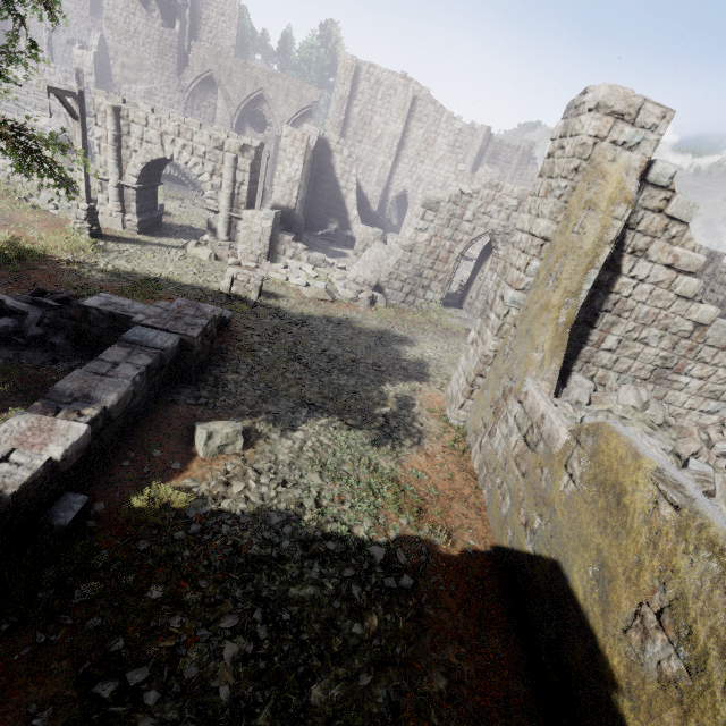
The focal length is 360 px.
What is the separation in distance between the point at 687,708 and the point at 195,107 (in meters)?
39.6

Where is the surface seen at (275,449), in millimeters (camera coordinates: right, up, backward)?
(-1649, -1628, -6809)

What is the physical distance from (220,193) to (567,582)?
1729cm

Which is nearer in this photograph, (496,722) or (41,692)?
(41,692)

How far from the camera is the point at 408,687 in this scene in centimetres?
406

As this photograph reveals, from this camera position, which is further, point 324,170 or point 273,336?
point 324,170

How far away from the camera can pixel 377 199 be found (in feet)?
108

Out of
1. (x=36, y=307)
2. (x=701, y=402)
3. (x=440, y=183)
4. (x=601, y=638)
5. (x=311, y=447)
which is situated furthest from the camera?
(x=440, y=183)

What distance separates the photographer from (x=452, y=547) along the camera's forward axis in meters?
5.89

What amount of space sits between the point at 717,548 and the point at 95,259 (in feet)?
53.7

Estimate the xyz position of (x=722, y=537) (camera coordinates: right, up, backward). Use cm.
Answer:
(301, -146, -304)

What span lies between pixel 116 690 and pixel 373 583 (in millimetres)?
2918

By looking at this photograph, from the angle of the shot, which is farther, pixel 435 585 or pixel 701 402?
pixel 701 402

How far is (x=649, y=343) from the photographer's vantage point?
8.42 m

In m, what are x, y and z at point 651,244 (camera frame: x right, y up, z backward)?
(5.89, 2.42, -7.41)

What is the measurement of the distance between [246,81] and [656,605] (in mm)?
38098

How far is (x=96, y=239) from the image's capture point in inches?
558

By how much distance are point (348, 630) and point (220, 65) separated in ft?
124

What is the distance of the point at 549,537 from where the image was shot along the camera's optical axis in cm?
496

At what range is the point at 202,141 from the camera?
14664 millimetres

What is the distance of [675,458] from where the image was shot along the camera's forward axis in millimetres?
6445

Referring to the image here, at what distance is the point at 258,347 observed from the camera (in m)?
10.1

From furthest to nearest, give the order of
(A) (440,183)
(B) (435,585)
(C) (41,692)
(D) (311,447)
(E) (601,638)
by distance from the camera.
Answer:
(A) (440,183), (D) (311,447), (B) (435,585), (E) (601,638), (C) (41,692)
